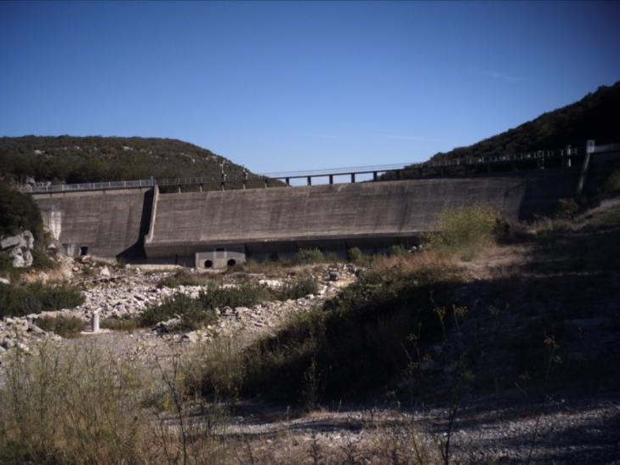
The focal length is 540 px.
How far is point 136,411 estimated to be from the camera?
228 inches

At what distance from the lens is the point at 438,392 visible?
645 centimetres

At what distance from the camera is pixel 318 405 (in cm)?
662

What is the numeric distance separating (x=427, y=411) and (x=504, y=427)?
104cm

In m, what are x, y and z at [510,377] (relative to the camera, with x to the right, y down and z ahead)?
(2.36, 1.71, 6.37)

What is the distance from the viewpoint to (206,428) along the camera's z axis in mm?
4765

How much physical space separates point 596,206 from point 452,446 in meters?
24.9

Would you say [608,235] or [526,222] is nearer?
[608,235]

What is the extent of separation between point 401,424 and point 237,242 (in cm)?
3239

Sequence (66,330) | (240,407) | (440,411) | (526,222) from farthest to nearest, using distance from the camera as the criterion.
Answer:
(526,222) > (66,330) > (240,407) > (440,411)

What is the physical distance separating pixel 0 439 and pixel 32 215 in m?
35.3

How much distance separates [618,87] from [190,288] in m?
50.9

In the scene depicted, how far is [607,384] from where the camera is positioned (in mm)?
5667

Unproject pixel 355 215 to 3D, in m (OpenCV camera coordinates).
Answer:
(3.03, -1.14, 36.41)

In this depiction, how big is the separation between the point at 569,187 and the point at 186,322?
26709mm

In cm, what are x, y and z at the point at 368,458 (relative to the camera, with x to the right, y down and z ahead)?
(46, 178, 426)

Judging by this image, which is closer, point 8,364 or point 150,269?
point 8,364

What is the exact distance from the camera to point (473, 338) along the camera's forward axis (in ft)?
25.3

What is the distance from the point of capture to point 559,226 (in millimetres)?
19867

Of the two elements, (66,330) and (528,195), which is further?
(528,195)

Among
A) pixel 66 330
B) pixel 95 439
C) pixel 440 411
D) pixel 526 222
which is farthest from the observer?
pixel 526 222

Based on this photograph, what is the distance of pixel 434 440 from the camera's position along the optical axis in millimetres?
4173

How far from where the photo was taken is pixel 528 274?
35.4 ft
